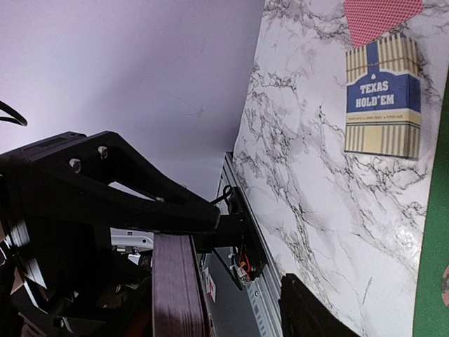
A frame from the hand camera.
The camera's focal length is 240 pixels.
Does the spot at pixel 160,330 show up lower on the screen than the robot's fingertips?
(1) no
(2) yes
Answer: 2
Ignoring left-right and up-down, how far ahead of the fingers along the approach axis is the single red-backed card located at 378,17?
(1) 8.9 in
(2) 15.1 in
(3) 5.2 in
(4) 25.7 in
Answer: 3
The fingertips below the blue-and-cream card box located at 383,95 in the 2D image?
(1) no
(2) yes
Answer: 2
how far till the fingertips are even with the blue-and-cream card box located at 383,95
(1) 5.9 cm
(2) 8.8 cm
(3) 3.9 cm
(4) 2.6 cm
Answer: 2
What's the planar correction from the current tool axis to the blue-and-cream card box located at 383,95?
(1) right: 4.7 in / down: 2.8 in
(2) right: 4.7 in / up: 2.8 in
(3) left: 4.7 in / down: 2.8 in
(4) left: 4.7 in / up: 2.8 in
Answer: 2
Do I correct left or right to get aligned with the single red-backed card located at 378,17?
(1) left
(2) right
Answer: 2
